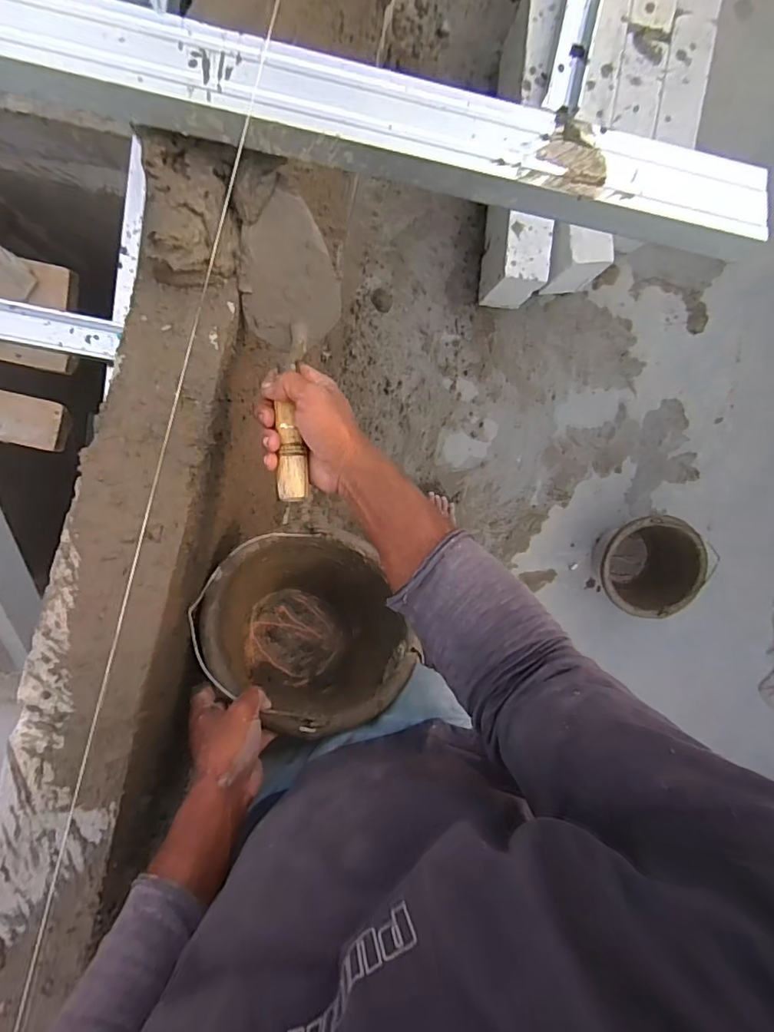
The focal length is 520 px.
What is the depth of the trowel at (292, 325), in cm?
49.6
